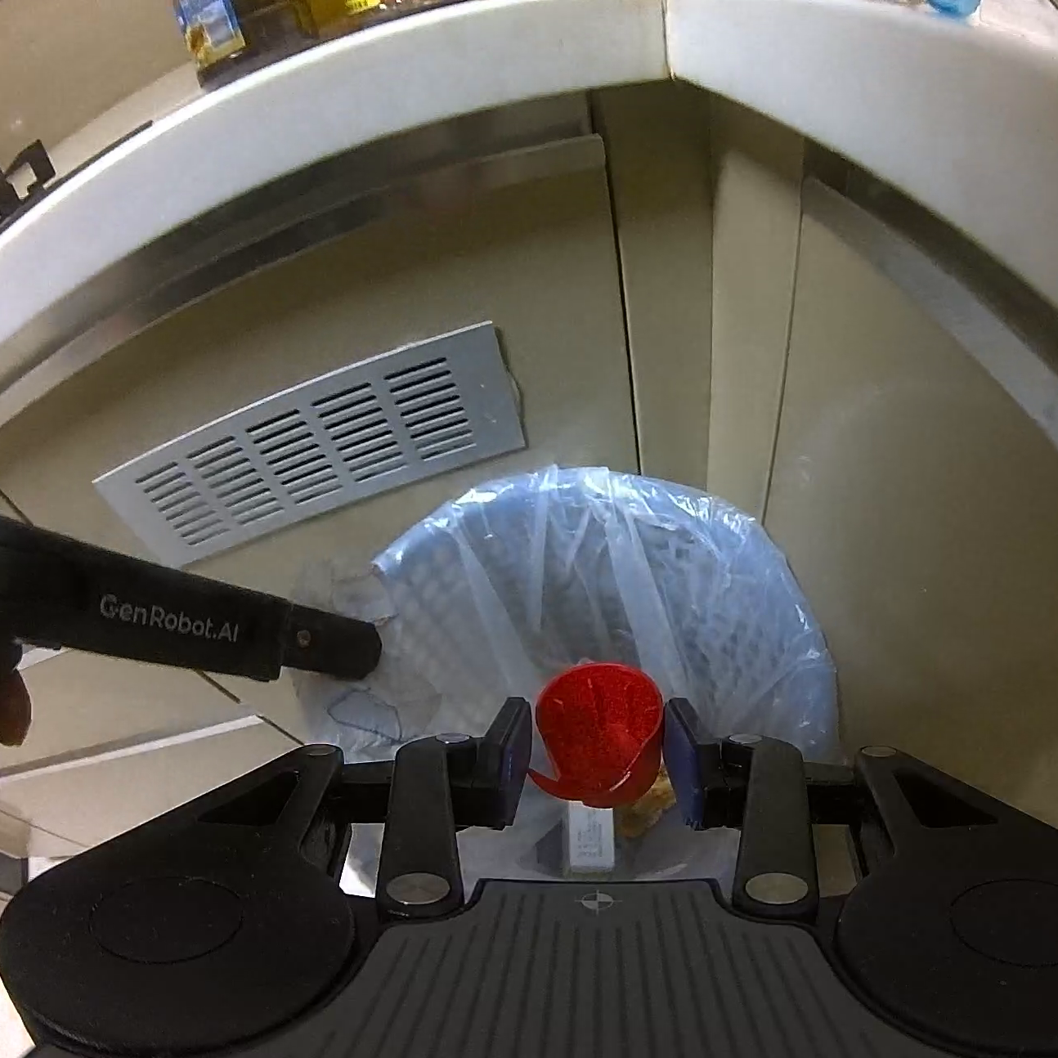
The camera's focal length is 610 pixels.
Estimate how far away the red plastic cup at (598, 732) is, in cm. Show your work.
Physical span ~ 3.5 cm
Edges: (592, 807), (604, 662)
Span in the image = sqrt((604 - 592)**2 + (807 - 662)**2) = 145 px
Distance = focal length * physical span / span in the image = 610 * 3.5 / 145 = 14.7 cm
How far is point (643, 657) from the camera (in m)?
0.385
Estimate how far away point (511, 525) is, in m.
0.339
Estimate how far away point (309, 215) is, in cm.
18.9
